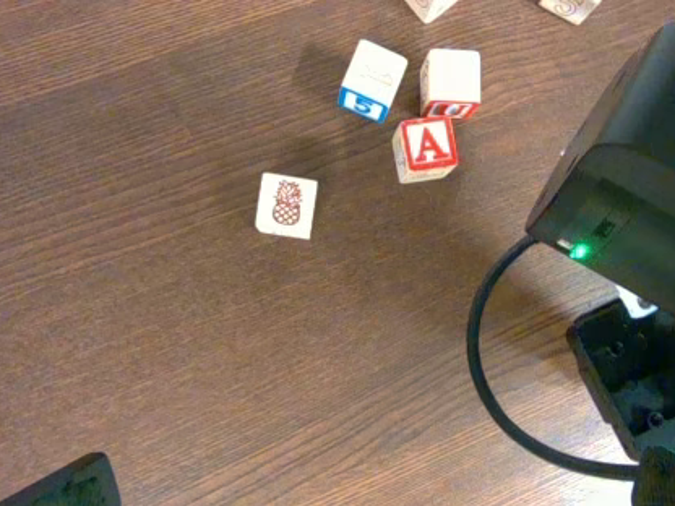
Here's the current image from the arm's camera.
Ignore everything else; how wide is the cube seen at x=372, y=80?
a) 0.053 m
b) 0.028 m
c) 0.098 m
b)
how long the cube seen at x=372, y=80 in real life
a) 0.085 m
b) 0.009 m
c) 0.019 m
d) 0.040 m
d)
